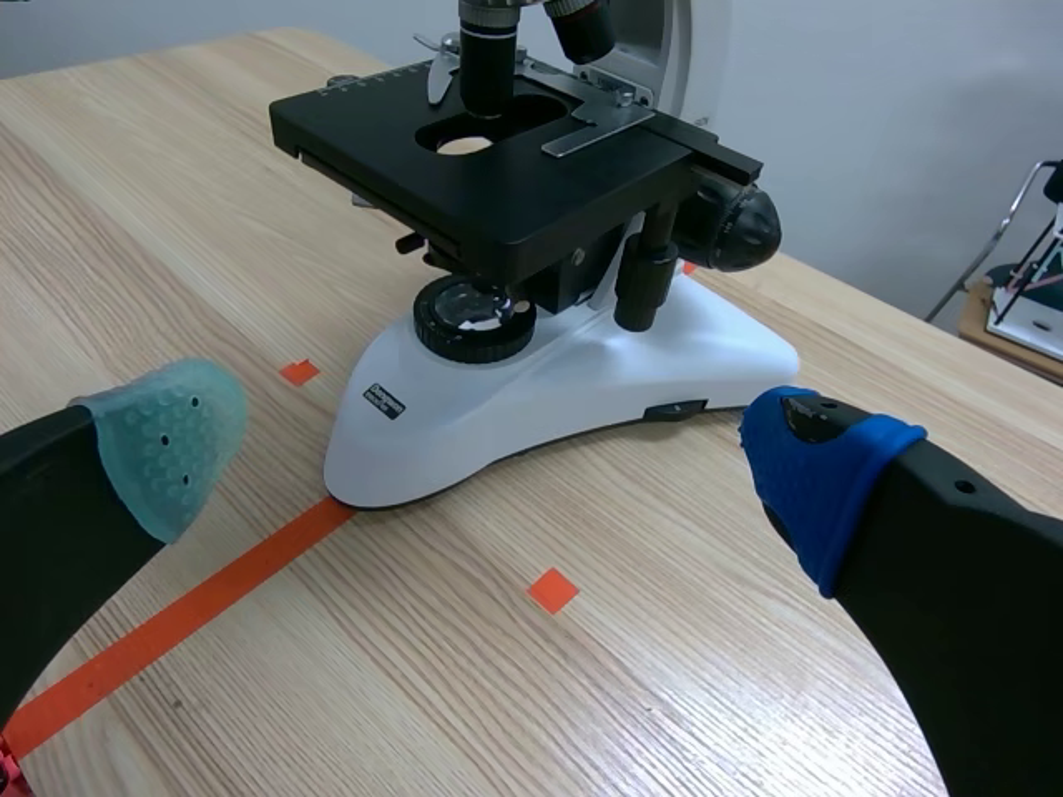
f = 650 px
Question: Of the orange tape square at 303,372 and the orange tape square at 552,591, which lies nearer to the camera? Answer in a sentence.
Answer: The orange tape square at 552,591 is the nearer one.

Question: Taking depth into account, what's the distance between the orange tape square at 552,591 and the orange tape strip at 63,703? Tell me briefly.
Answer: Somewhere around 21.8 cm.

